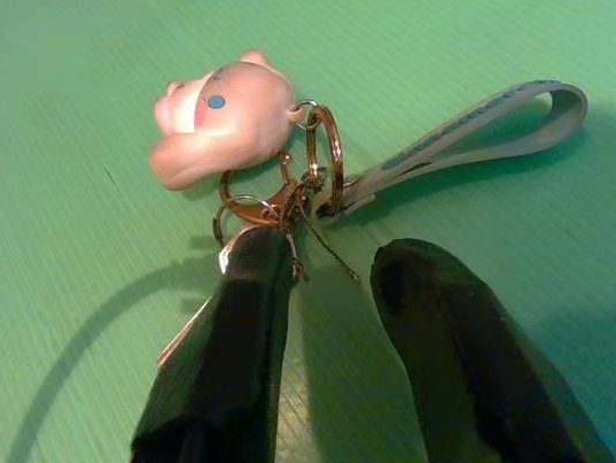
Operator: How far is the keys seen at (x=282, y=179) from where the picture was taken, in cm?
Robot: Looks like 13.0 cm.
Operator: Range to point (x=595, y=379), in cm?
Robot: I'd say 9.5 cm.
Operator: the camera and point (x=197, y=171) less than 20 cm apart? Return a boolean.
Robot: true
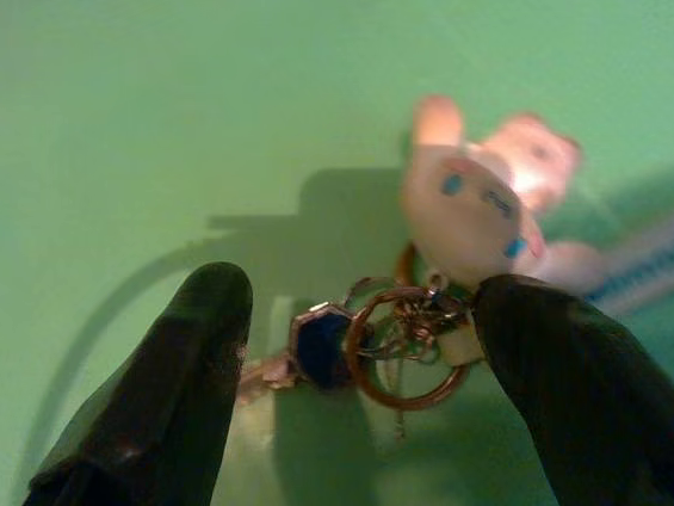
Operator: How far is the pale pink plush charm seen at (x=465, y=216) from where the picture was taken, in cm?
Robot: Looks like 10.0 cm.
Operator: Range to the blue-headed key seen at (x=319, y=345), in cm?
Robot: I'd say 11.7 cm.
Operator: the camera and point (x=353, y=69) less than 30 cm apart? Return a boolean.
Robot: true
